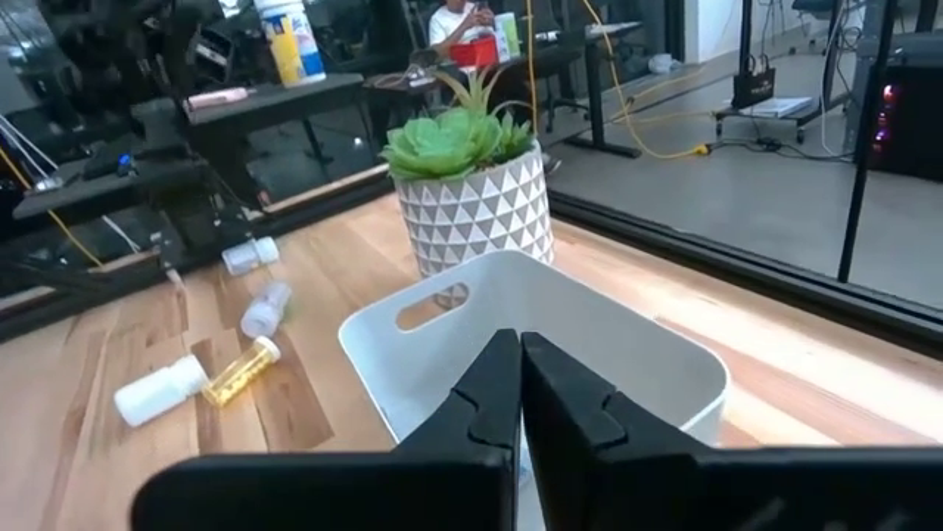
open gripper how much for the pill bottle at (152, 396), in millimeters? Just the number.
32
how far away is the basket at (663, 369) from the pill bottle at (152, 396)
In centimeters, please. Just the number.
38.4
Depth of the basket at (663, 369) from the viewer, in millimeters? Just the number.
252
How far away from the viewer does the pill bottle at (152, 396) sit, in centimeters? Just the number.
37.9
